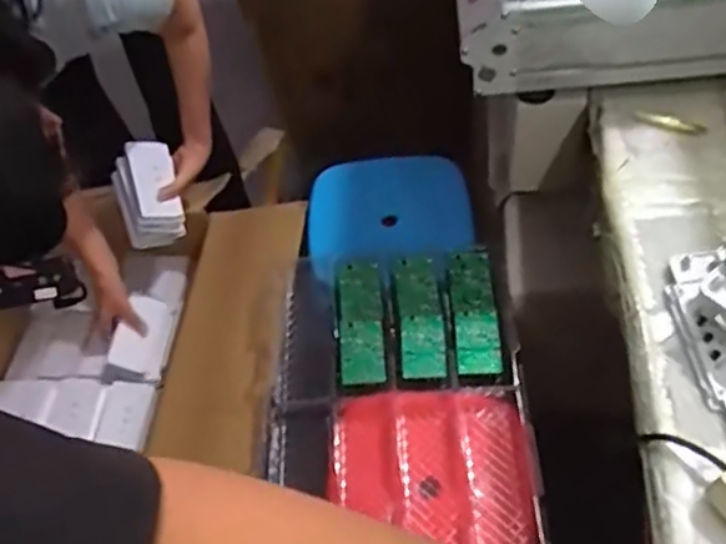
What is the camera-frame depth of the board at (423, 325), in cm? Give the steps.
Edge pixels: (415, 255), (425, 379)
True size parallel to the image plane: about 18.2 cm
Apparent size = sqrt((425 - 415)^2 + (379 - 255)^2) = 124 px
Focal length: about 730 px
Distance from the camera = focal length * true size / apparent size = 730 * 18.2 / 124 = 107.1 cm
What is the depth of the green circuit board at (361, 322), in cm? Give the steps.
Edge pixels: (356, 259), (363, 384)
True size parallel to the image plane: about 18.5 cm
Apparent size = sqrt((363 - 356)^2 + (384 - 259)^2) = 125 px
Distance from the camera = focal length * true size / apparent size = 730 * 18.5 / 125 = 108.0 cm
